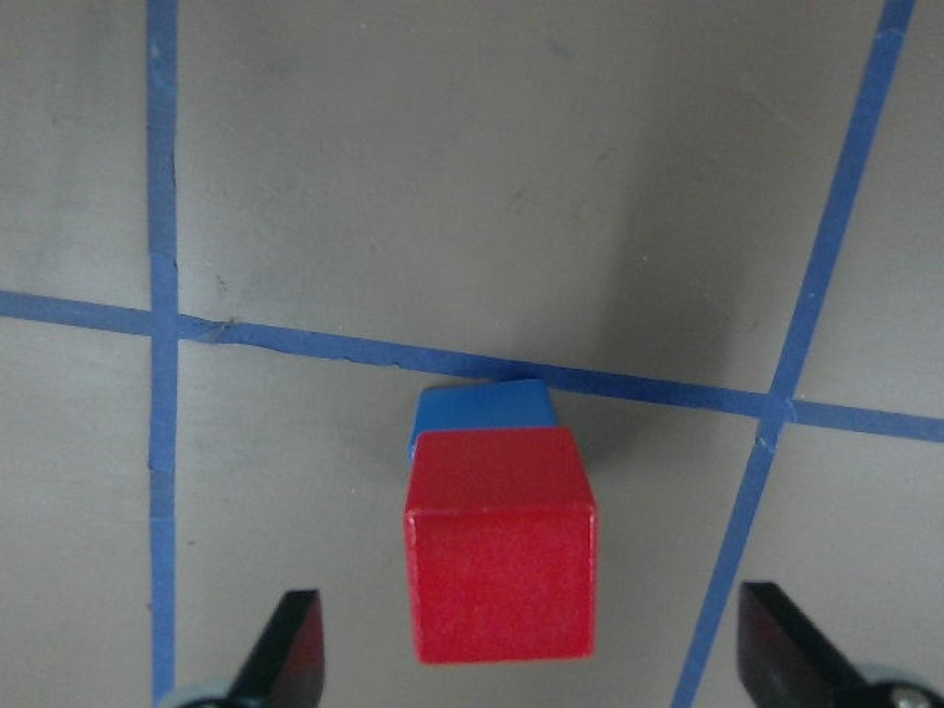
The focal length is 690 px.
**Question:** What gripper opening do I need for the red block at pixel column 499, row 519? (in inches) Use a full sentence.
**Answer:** The red block at pixel column 499, row 519 is roughly 1.9 inches across.

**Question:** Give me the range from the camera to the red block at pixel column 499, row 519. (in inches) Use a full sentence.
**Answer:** The red block at pixel column 499, row 519 lies at roughly 6.8 inches from the camera.

